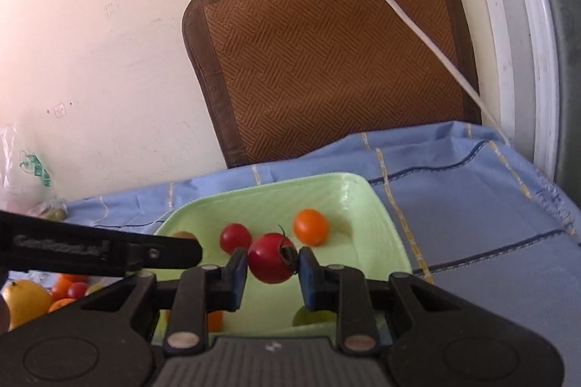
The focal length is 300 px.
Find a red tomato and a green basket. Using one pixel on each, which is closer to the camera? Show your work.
Red tomato: at (268, 266), depth: about 14.0 cm
Green basket: at (363, 240), depth: about 21.5 cm
Comparison: 14.0 < 21.5
Answer: red tomato
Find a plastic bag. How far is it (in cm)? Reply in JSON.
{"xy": [13, 170], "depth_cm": 47.7}
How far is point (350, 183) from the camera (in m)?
0.248
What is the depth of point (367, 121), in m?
0.384
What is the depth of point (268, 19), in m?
0.339
